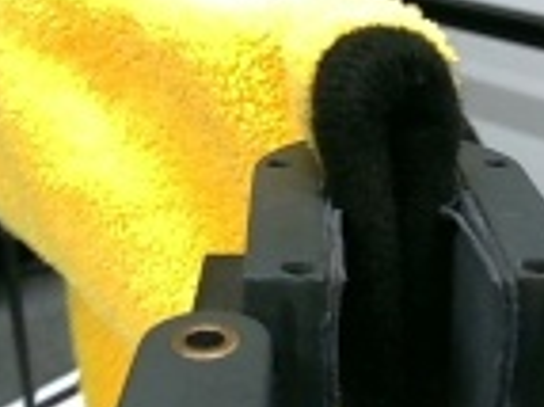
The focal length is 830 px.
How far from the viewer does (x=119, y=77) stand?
16.2 centimetres

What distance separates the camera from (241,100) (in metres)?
0.13

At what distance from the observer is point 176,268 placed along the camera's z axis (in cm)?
15.9

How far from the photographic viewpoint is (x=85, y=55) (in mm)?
165

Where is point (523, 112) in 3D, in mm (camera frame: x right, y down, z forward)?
(458, -167, 1480)

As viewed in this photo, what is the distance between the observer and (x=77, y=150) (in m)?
0.17

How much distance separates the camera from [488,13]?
1117 millimetres

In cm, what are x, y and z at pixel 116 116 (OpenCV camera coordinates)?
(-3.1, -1.8, 16.5)

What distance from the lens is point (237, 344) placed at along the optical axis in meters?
0.07

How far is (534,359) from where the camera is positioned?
7.4cm

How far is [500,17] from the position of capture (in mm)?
1102

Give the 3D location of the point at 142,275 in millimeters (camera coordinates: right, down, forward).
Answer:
(-25, 14, 164)
